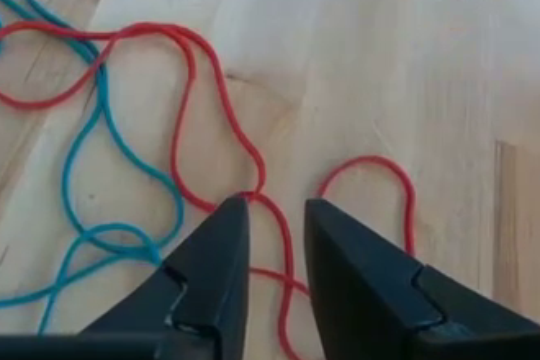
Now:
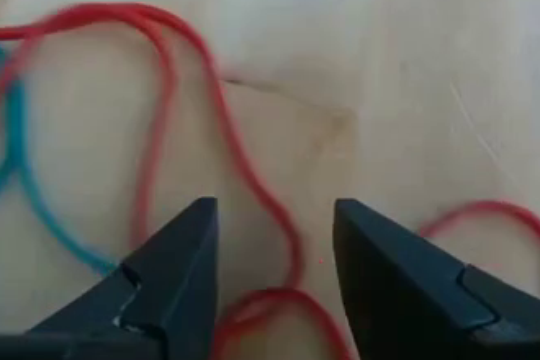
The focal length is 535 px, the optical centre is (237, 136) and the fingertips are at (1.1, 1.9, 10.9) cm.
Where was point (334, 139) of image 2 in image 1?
[286, 115]
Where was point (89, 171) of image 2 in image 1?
[145, 122]
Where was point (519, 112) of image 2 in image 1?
[397, 107]
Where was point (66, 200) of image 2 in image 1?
[132, 138]
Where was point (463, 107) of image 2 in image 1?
[364, 102]
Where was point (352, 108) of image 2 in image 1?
[299, 98]
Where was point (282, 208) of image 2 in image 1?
[255, 151]
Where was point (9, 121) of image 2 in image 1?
[98, 88]
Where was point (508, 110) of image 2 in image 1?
[390, 106]
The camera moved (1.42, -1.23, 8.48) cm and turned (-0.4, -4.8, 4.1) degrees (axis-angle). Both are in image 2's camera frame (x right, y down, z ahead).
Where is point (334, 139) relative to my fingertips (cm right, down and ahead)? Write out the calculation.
In image 1: (286, 115)
Lens distortion: small
Corrected for the turn = (286, 115) rotated by (0.4, 4.8, -4.1) degrees = (330, 106)
Disparity in y = 106 - 139 = -33 px
Pixels from centre = 106 - 136 = -30 px
Depth = (focal length * move down - pixels from centre * move ahead) / disparity = (535 * (-1.23) - (-30) * 8.48) / (-33) = (-658.05 - (-254.4)) / (-33) = -403.65 / (-33) = 12.2 cm
Right of the camera = (x - centre x) * depth / focal length = (334 - 237) * 12.2 / 535 = 2.2 cm
Down from the camera = (y - centre y) * depth / focal length = (139 - 136) * 12.2 / 535 = 0.1 cm
From the fingertips = (right, down, depth) - fingertips = (2.2, 0.1, 12.2) - (1.1, 1.9, 10.9) = (1.1, -1.8, 1.3) cm
Between the fingers? no
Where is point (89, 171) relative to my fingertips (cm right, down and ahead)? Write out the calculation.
In image 1: (145, 122)
Lens distortion: small
Corrected for the turn = (145, 122) rotated by (0.4, 4.8, -4.1) degrees = (190, 123)
Disparity in x = 190 - 89 = 101 px
Pixels from centre = 190 - 237 = -47 px
Depth = (focal length * move right - pixels from centre * move ahead) / disparity = (535 * 1.42 - (-47) * 8.48) / 101 = (759.7 - (-398.56)) / 101 = 1158.26 / 101 = 11.5 cm
Right of the camera = (x - centre x) * depth / focal length = (89 - 237) * 11.5 / 535 = -3.2 cm
Down from the camera = (y - centre y) * depth / focal length = (171 - 136) * 11.5 / 535 = 0.8 cm
From the fingertips = (right, down, depth) - fingertips = (-3.2, 0.8, 11.5) - (1.1, 1.9, 10.9) = (-4.3, -1.1, 0.6) cm
Between the fingers? maybe
